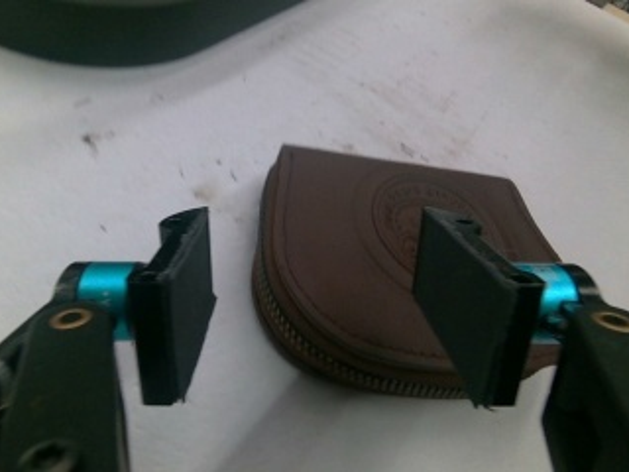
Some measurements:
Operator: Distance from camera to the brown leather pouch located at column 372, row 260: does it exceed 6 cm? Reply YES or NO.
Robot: YES
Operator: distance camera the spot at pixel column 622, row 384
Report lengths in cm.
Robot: about 5.8 cm
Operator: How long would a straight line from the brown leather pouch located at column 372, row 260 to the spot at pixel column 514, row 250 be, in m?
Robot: about 0.054 m
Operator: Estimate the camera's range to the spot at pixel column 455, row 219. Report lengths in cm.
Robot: about 10.1 cm
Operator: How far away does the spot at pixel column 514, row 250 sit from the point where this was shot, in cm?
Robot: about 15.6 cm
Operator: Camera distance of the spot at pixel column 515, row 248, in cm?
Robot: about 15.7 cm
